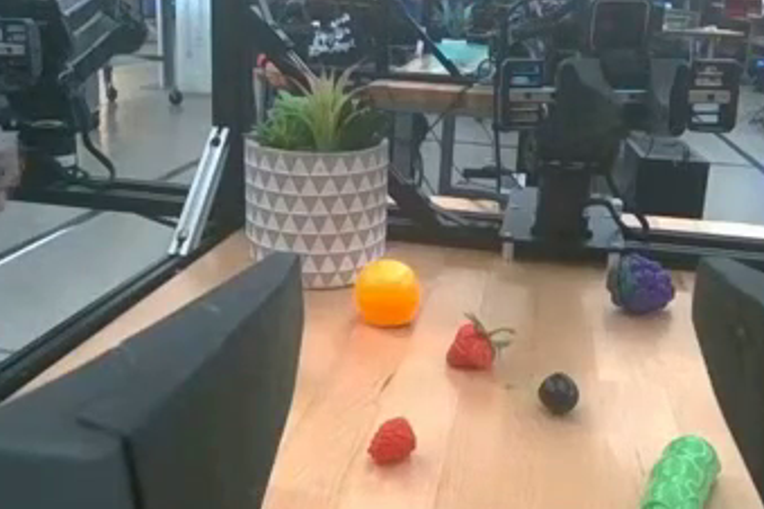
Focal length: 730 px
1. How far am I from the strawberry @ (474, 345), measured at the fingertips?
roughly 16.7 in
